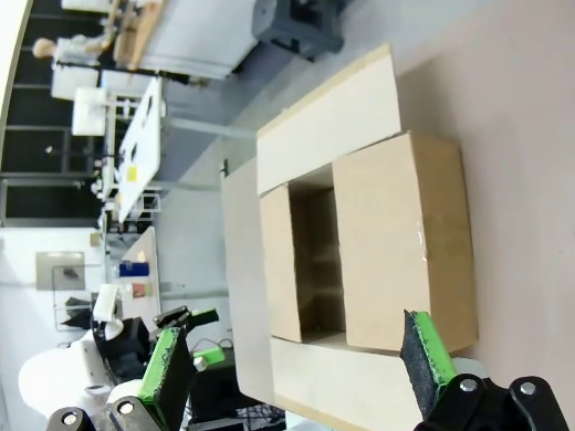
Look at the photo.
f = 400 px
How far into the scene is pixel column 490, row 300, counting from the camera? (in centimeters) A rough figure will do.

About 43 cm

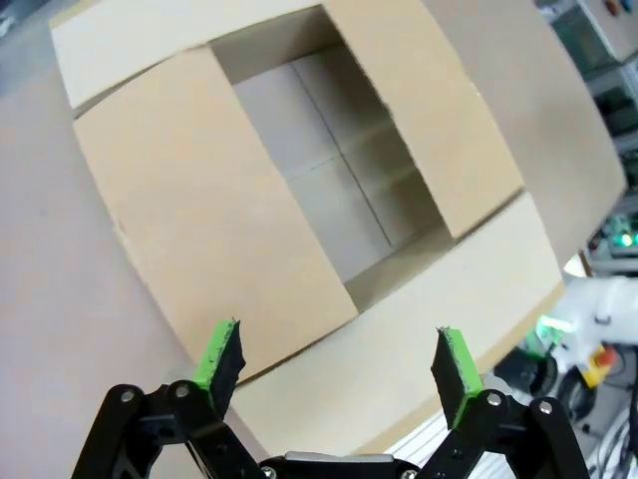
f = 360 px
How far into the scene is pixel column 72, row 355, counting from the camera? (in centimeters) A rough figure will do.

About 30 cm

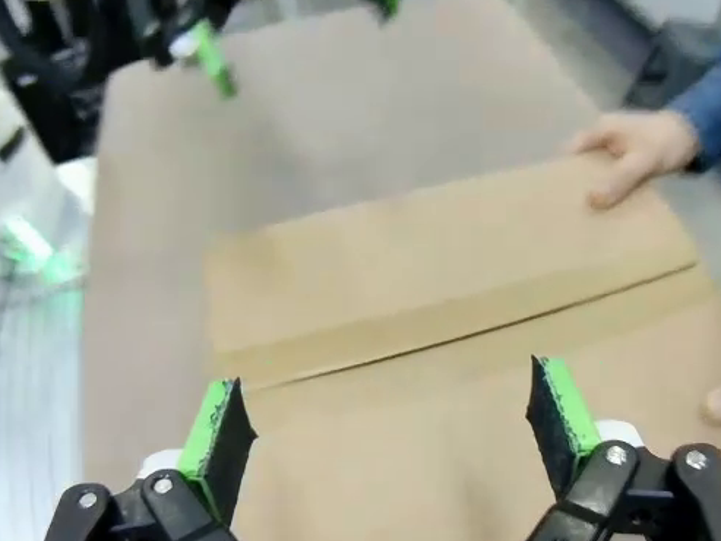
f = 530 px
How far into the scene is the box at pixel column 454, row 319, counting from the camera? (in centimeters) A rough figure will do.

About 37 cm

